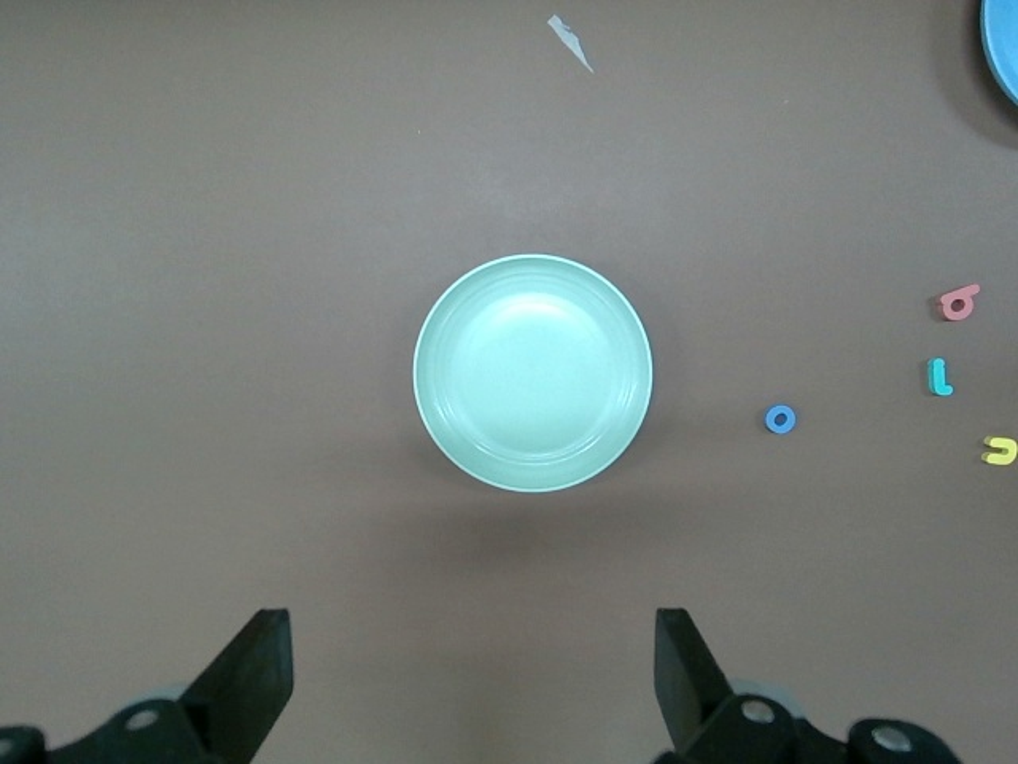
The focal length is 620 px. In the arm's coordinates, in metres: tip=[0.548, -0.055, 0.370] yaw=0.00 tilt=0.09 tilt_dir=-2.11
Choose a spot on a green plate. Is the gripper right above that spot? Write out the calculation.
Green plate: pixel (532, 358)
Going straight down, the gripper lands at: (522, 390)
Error right in the image: about 0.009 m
Error up in the image: about 0.027 m
Image right, in the arm's axes = (cos(yaw), sin(yaw)) = (cos(0.00), sin(0.00)) = (1.000, 0.000)
Image up, in the arm's axes = (-sin(yaw), cos(yaw)) = (0.000, 1.000)
Move = error right * image right + error up * image up = 0.009 * (1.000, 0.000) + 0.027 * (0.000, 1.000) = (0.009, 0.027) m
Target = tip + move = (0.548, -0.055) + (0.009, 0.027) = (0.557, -0.028) m
Length of the move = sqrt(0.009^2 + 0.027^2) = 0.028 m
Lined up (within 0.02 m)? 0.028 >= 0.02, so no
